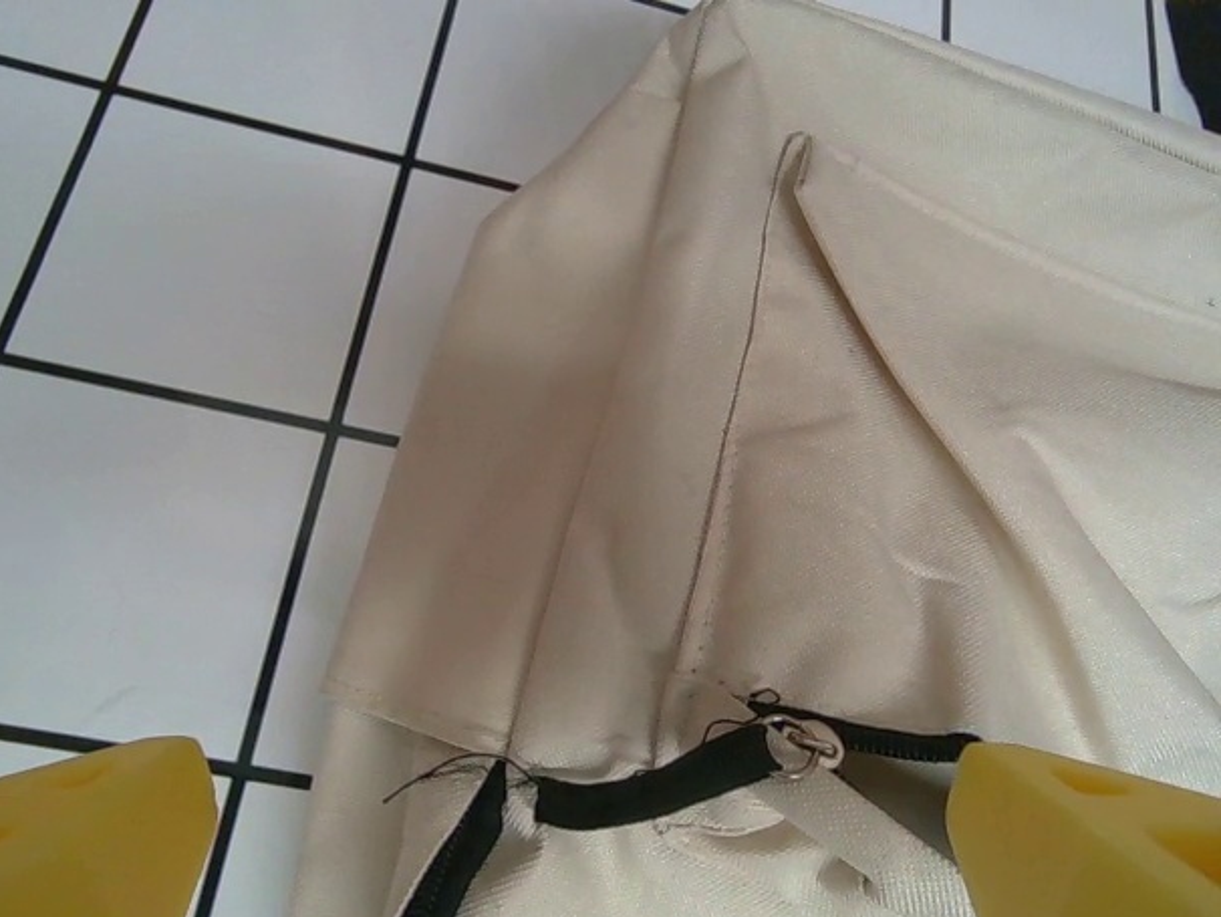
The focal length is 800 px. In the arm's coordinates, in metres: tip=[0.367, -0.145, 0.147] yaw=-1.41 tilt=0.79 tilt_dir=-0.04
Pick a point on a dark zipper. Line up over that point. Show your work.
Dark zipper: at (617, 793)
Where the gripper would land: (511, 764)
Gap right in the picture: about 0.020 m
Gap up in the picture: about -0.005 m
Picture right, in the arm's axes = (cos(yaw), sin(yaw)) = (cos(-1.41), sin(-1.41)) = (0.160, -0.987)
Picture up, in the arm's axes = (-sin(yaw), cos(yaw)) = (0.987, 0.160)
Move = gap right * picture right + gap up * picture up = 0.020 * (0.160, -0.987) + (-0.005) * (0.987, 0.160) = (-0.002, -0.021) m
New position = tip + move = (0.367, -0.145) + (-0.002, -0.021) = (0.365, -0.166) m
Distance to move = sqrt((-0.002)^2 + (-0.021)^2) = 0.021 m
Lined up to begin with (within 0.02 m)? 0.021 >= 0.02, so no
